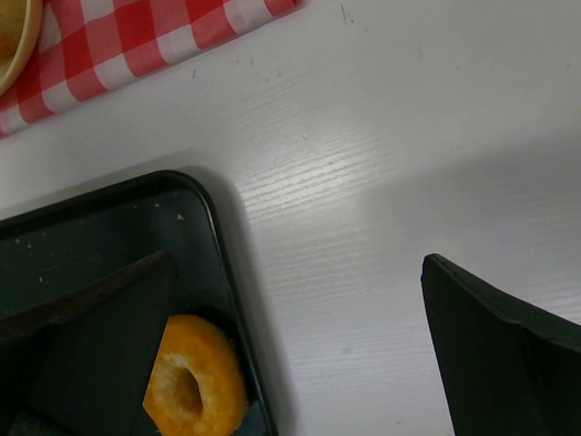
pixel of the black tray - (72, 232)
the spot at pixel (421, 253) depth - 0.278 m
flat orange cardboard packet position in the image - flat orange cardboard packet not visible
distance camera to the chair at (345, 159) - chair not visible
